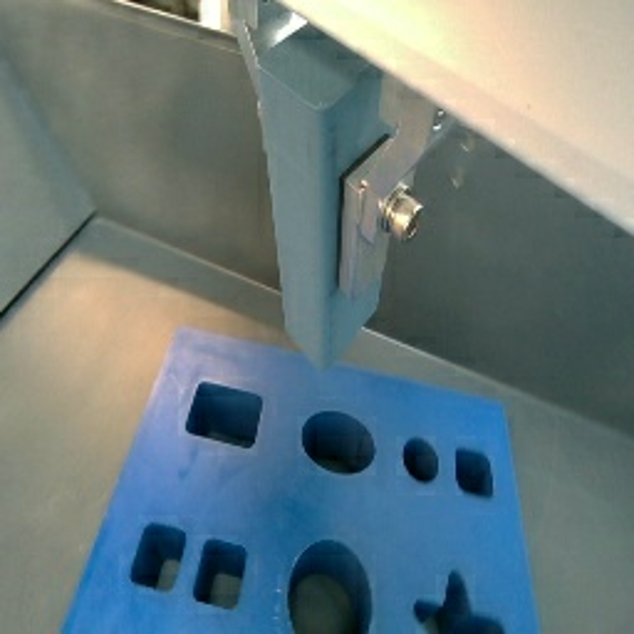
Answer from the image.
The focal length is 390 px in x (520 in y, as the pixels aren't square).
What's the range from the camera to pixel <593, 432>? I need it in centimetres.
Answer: I'd estimate 31.6 cm.
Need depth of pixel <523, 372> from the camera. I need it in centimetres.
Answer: It's about 32.3 cm away.
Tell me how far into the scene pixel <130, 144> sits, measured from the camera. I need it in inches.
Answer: About 13.8 in from the camera.
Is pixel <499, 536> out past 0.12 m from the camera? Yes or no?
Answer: Yes.
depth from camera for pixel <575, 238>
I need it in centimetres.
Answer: Roughly 27.3 cm.
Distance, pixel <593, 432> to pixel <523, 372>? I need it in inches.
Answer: About 2.6 in apart.
